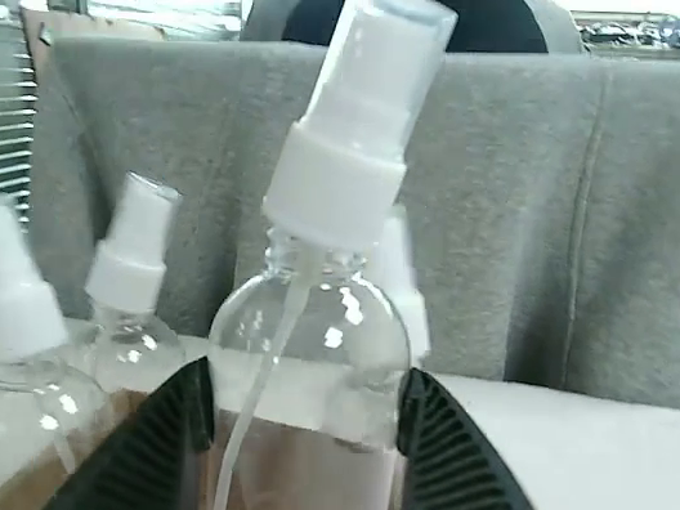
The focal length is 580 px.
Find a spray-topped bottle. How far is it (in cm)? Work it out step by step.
Pixel: (130, 350)
Endpoints: (130, 174), (130, 389)
Size in the image = 389 - 174 = 215 px
Actual size ≈ 6.9 cm
Depth = focal length × actual size / size in the image = 580 × 6.9 / 215 = 18.6 cm
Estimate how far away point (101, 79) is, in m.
0.364
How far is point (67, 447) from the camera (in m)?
0.164
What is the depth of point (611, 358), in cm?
33.7
